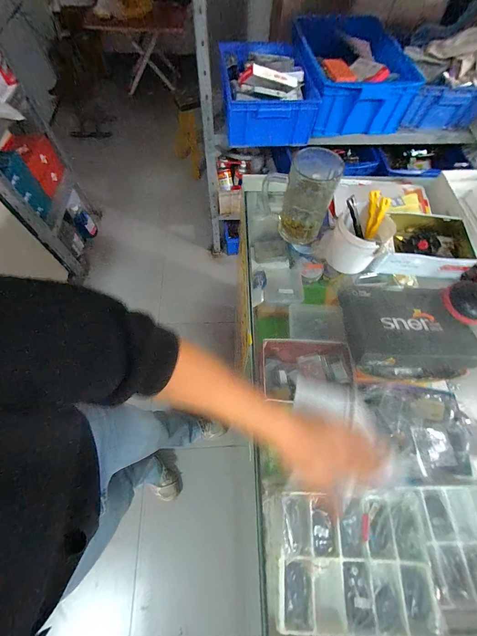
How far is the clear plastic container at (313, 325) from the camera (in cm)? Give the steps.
Edges: (288, 321), (343, 324)
True span ≈ 14.2 cm
Span in the image = √((343 - 288)² + (324 - 321)²) = 55 px
Focal length ≈ 260 px
Distance from the camera = focal length × true span / span in the image = 260 × 14.2 / 55 = 67.1 cm
